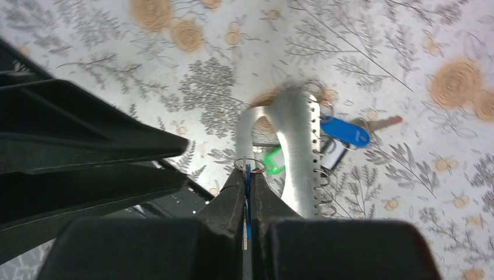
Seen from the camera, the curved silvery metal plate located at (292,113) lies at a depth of 9.5 in.
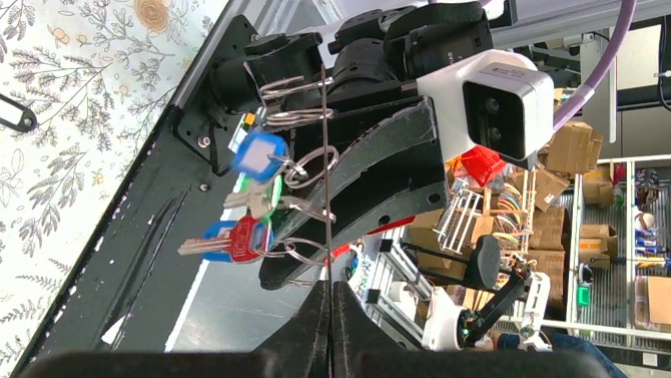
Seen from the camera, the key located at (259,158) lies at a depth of 9.1 in.
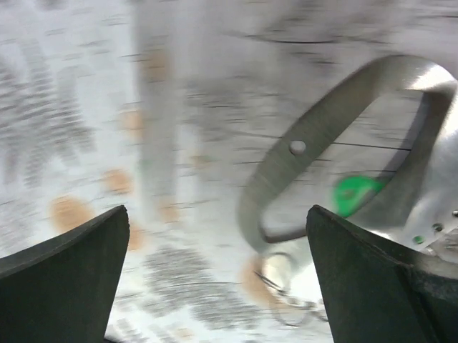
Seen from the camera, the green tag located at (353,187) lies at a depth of 6.0 in.
